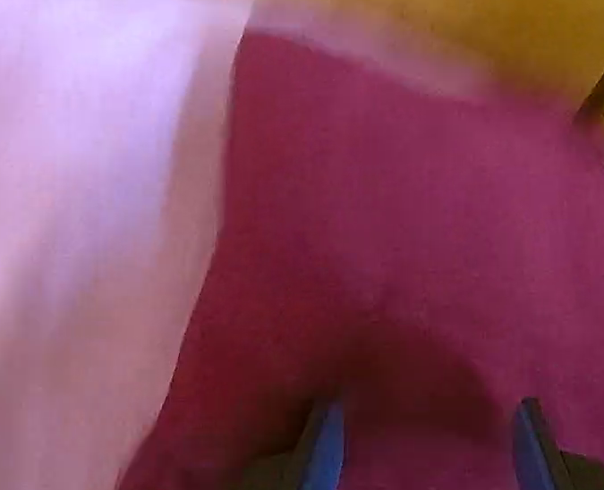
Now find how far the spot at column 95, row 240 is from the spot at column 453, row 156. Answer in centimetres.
approx. 12.6 cm
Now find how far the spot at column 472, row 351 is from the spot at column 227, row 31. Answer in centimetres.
approx. 19.8 cm
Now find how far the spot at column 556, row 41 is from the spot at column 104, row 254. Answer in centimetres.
approx. 33.1 cm
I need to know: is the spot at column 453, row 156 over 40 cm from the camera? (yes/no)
no
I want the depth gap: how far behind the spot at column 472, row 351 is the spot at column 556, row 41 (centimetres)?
approx. 19.3 cm
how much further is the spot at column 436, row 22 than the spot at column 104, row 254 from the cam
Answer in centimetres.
approx. 18.4 cm
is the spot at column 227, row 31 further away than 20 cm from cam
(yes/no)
yes
